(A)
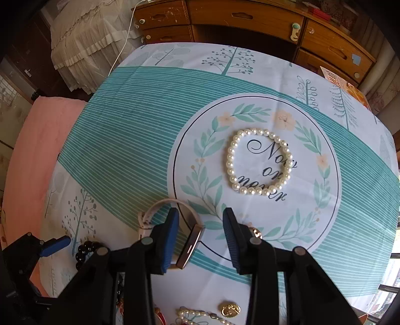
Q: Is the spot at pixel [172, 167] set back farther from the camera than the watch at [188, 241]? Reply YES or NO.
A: YES
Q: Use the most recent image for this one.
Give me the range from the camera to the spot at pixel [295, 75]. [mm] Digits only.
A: 177
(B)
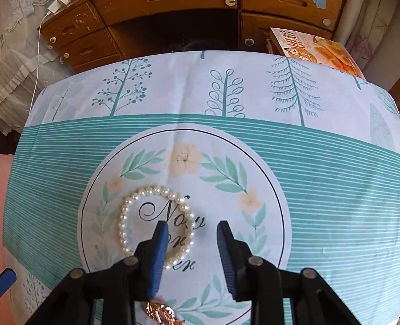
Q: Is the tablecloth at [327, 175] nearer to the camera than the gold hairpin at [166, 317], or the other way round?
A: gold hairpin
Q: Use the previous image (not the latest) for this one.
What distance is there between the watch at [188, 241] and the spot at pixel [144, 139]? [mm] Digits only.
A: 125
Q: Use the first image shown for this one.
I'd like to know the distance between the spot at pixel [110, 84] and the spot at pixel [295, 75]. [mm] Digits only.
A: 331
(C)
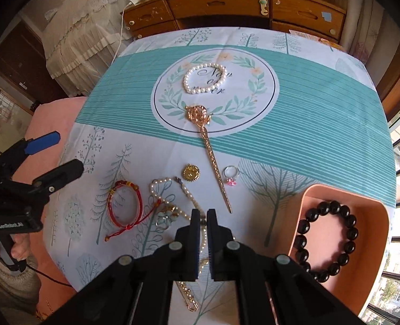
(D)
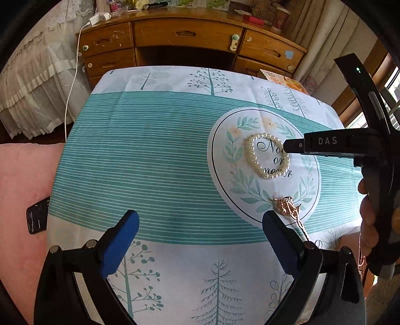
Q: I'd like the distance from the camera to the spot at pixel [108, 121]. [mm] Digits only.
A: 201
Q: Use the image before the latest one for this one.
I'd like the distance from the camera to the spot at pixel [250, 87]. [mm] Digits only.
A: 210
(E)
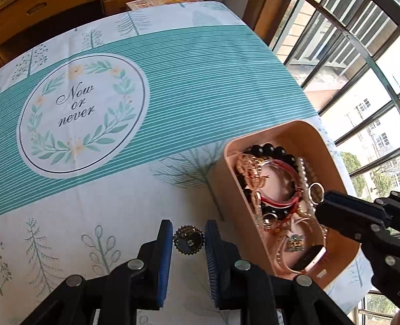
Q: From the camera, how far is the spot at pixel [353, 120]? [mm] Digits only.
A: 1394
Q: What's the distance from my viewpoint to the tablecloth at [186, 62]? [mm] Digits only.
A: 274
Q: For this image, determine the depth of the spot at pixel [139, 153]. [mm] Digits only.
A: 216
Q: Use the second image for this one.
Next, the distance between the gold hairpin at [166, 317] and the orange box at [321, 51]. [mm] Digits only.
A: 572
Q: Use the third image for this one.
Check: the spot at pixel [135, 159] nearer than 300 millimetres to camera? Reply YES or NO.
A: YES
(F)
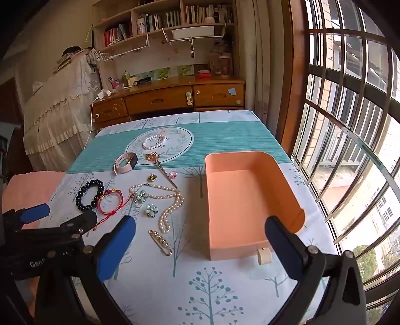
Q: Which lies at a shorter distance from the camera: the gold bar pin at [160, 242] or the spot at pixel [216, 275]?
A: spot at pixel [216, 275]
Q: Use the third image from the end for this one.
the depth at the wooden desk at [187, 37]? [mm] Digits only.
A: 501
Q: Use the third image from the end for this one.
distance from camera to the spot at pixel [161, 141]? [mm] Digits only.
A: 197
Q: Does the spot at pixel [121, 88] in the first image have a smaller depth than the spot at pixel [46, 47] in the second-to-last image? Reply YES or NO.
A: YES
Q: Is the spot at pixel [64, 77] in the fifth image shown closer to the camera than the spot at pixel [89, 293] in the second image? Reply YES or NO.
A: NO
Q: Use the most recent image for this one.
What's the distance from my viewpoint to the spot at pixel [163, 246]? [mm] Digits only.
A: 201
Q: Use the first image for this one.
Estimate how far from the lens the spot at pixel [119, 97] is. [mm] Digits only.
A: 205
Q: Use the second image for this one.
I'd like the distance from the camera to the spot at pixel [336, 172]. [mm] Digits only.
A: 143
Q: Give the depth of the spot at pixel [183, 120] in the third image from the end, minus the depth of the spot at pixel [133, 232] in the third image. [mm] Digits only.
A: 34
